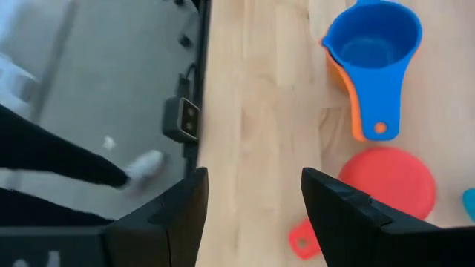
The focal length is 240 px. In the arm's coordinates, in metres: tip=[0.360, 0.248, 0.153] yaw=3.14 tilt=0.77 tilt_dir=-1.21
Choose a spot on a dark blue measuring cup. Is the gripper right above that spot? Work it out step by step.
Dark blue measuring cup: pixel (372, 40)
Going straight down, the gripper lands at: (296, 202)
Gap right in the picture ≈ 0.095 m
Gap up in the picture ≈ 0.159 m
Picture right, in the arm's axes = (cos(yaw), sin(yaw)) = (cos(3.14), sin(3.14)) = (-1.000, 0.002)
Picture up, in the arm's axes = (-sin(yaw), cos(yaw)) = (-0.002, -1.000)
Move = gap right × picture right + gap up × picture up = 0.095 × (-1.000, 0.002) + 0.159 × (-0.002, -1.000) = (-0.095, -0.159) m
Goal = tip + move = (0.360, 0.248) + (-0.095, -0.159) = (0.265, 0.089) m
Length of the move = √((-0.095)² + (-0.159)²) = 0.185 m
Lined up (within 0.02 m)? 0.185 ≥ 0.02, so no
